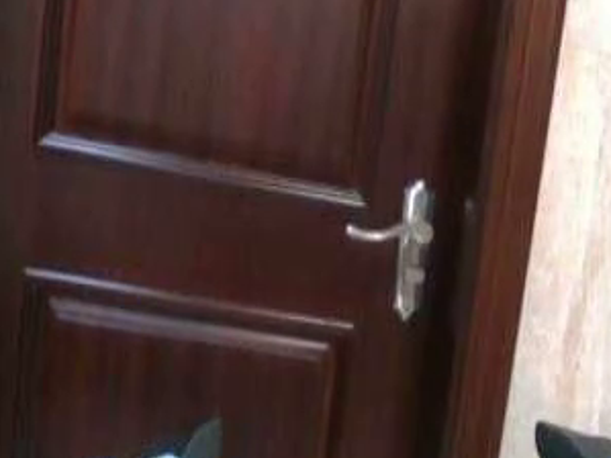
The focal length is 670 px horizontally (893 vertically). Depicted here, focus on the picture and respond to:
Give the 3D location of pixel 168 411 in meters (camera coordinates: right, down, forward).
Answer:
(-0.184, 0.187, 0.924)

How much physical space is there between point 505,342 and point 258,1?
1.502ft

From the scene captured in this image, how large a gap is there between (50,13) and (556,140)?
65.5 centimetres

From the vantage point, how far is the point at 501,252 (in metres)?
0.808

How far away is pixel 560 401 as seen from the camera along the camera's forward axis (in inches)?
33.76

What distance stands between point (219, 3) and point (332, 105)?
0.177 metres

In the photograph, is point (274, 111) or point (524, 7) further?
point (274, 111)

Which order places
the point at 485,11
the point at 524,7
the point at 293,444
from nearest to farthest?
the point at 524,7 < the point at 485,11 < the point at 293,444

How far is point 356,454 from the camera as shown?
94.5 centimetres

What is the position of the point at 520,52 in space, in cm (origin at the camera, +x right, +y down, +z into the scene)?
(26.3, -16.2, 79.1)

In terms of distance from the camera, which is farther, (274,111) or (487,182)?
(274,111)

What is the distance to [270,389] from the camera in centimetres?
92.8

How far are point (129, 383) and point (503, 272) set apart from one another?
0.507 metres

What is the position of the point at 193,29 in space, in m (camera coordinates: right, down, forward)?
(-0.143, -0.195, 0.875)

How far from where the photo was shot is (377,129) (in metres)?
0.899

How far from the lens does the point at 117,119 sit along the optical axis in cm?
88.2

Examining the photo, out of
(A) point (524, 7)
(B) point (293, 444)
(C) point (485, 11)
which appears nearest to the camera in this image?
(A) point (524, 7)

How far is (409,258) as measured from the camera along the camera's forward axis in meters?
0.906

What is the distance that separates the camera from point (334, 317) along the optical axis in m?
0.922

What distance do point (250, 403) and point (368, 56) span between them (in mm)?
392

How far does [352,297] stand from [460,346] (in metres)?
0.161

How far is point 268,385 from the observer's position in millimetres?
927
